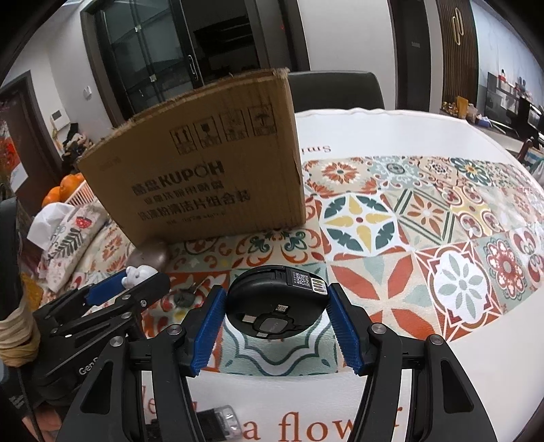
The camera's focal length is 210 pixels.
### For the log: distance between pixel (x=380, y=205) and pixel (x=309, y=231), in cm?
roughly 9.5cm

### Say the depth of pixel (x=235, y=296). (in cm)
roughly 10.5cm

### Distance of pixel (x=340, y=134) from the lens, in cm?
roughly 37.5cm

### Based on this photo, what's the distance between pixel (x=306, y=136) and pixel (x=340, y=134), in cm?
roughly 7.1cm

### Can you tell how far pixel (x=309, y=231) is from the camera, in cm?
roughly 21.7cm

